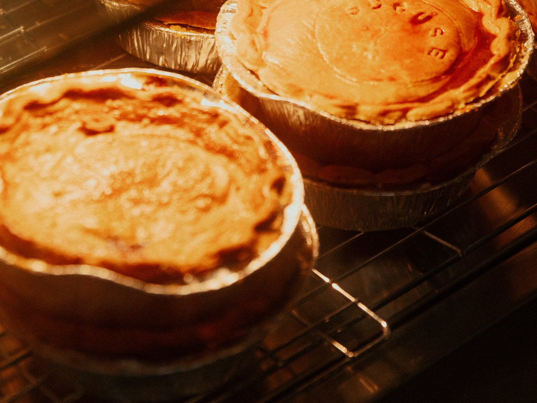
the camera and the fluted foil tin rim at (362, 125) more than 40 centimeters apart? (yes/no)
yes

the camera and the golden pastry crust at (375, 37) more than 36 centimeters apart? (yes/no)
yes

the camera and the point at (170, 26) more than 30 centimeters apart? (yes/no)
yes

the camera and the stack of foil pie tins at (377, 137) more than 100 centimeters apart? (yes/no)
no

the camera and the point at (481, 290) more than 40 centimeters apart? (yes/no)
yes

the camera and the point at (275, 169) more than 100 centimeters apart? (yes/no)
no

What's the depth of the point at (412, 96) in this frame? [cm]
62.5 centimeters

